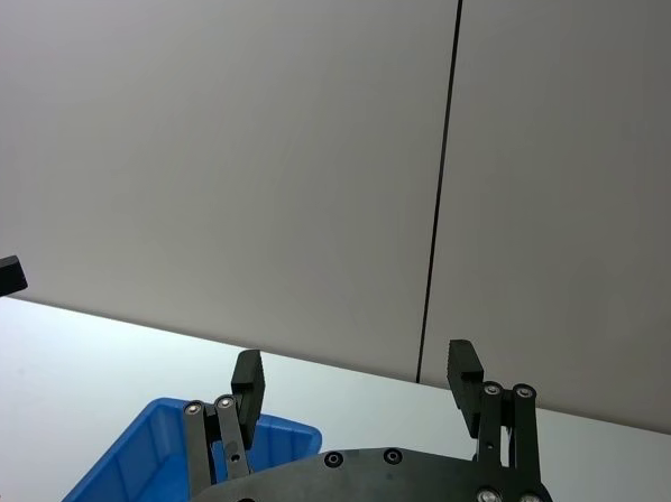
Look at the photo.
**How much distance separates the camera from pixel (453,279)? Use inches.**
Pixel (453,279) sits about 20in away.

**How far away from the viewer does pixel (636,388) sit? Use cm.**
The camera is 49cm from pixel (636,388).

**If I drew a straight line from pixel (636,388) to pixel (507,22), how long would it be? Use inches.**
About 16in apart.

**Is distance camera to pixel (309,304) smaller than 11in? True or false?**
false

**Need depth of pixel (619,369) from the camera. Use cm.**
49cm from the camera.

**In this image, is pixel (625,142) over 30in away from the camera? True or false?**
false

